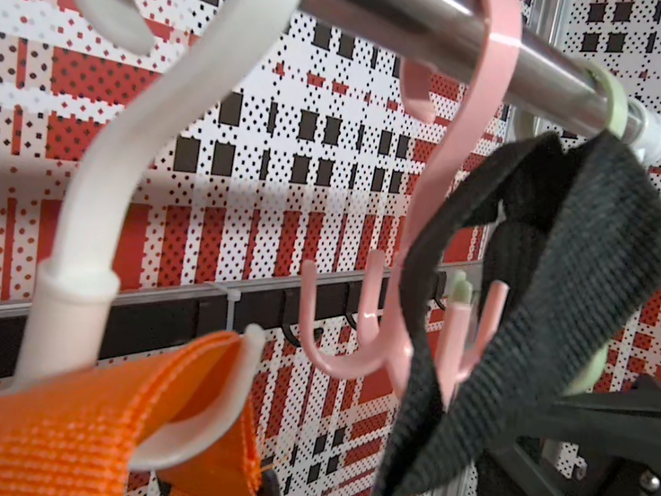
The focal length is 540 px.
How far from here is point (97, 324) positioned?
0.10m

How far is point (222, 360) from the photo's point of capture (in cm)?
12.5

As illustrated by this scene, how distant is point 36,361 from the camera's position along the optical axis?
0.10 metres

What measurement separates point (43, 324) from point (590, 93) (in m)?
0.20

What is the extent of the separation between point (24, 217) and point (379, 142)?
0.32 metres

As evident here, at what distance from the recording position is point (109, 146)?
9.3cm

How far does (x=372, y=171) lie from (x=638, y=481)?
1.191 feet

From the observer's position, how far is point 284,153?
0.43 m

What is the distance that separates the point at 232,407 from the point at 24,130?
0.766 feet

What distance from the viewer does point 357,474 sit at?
66.5 cm

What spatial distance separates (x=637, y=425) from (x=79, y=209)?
0.675ft

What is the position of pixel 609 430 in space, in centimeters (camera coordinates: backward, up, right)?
(-20.5, -6.6, 10.8)

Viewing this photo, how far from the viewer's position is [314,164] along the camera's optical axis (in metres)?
0.46

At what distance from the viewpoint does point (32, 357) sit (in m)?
0.10

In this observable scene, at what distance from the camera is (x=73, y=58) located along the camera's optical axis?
30.0 cm

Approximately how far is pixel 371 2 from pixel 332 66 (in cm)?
35.2

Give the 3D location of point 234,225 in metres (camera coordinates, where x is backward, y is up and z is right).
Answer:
(-0.416, 0.015, -0.072)

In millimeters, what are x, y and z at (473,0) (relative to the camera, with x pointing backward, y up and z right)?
(-136, 57, 36)
